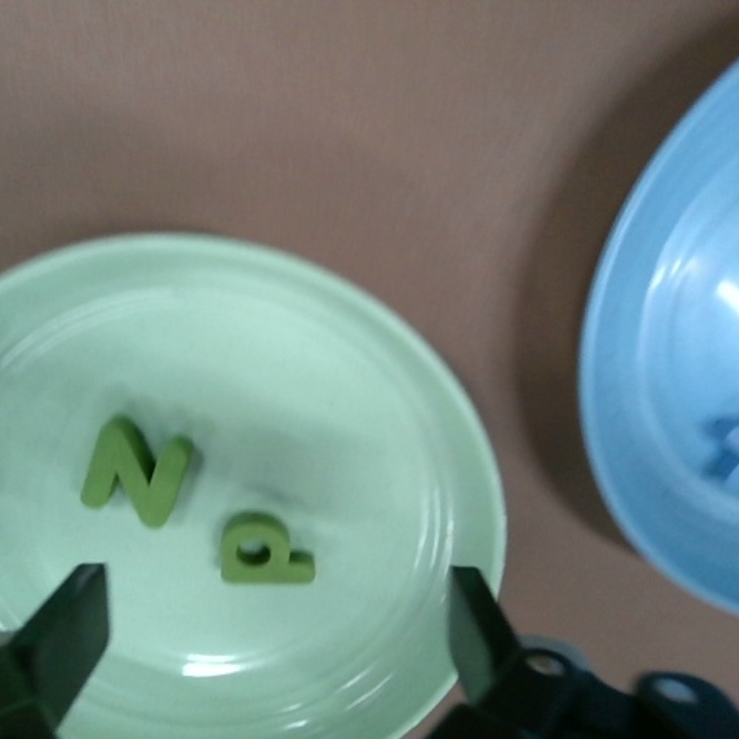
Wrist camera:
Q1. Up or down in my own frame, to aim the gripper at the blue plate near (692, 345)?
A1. Up.

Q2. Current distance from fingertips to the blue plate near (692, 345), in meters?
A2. 0.151 m.

